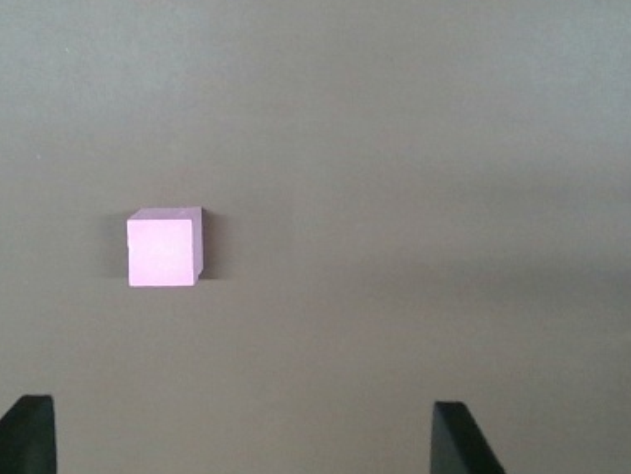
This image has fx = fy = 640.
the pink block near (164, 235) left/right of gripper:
left
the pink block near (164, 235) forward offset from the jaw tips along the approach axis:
0.411 metres
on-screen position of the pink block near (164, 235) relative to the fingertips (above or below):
above
